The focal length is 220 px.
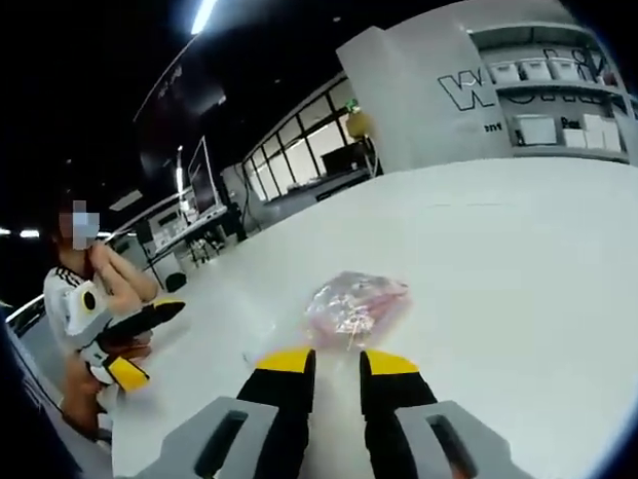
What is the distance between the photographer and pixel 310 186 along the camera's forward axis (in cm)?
249.8

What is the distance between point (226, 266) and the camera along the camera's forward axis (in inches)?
19.60

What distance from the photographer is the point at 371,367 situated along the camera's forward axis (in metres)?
0.083

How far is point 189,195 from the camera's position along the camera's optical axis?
5207 millimetres

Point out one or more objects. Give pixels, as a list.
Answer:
- person [121, 274]
- bag [358, 303]

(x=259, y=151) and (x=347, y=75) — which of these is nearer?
(x=347, y=75)

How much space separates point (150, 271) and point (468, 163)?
4.045 meters

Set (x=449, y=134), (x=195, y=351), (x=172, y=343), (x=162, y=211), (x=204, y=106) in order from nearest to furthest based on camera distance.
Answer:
1. (x=195, y=351)
2. (x=172, y=343)
3. (x=204, y=106)
4. (x=449, y=134)
5. (x=162, y=211)

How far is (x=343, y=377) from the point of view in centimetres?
11.4

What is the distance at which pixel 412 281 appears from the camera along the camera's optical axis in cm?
17.9

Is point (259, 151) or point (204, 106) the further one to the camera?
point (259, 151)

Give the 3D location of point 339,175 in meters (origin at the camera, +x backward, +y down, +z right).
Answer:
(-2.602, -0.796, 0.247)

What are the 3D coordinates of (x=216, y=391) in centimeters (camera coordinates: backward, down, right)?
(-13.0, 12.1, -8.6)

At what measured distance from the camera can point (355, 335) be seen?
146mm

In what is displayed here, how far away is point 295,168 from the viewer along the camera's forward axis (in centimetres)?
499.5

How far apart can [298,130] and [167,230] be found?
4.257 m

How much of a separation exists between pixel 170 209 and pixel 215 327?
6232mm

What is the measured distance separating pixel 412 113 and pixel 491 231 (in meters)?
2.616
